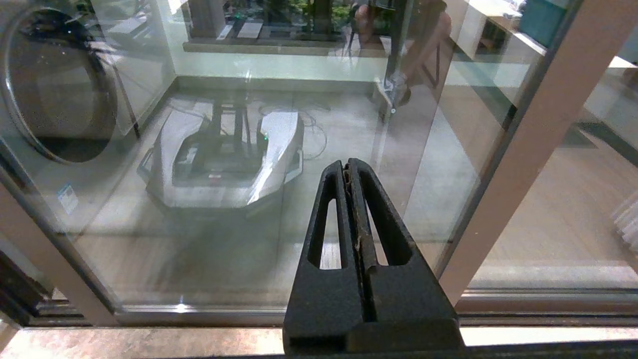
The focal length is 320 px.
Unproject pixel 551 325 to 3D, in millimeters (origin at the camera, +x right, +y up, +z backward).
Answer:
(705, -439, -964)

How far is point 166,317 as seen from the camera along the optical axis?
99.2 centimetres

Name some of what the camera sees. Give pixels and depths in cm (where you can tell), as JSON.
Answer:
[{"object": "floor track", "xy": [59, 320], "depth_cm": 97.4}, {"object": "door glass", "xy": [224, 239]}]

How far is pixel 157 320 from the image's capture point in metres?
0.99

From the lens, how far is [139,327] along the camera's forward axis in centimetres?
100.1

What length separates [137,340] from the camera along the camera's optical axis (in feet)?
3.10

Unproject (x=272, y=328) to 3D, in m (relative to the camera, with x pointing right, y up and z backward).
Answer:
(-0.149, -0.463, -1.005)

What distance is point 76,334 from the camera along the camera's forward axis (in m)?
0.94

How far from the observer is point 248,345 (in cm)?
96.6

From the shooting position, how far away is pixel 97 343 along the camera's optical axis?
0.93m

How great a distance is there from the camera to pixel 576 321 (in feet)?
3.15
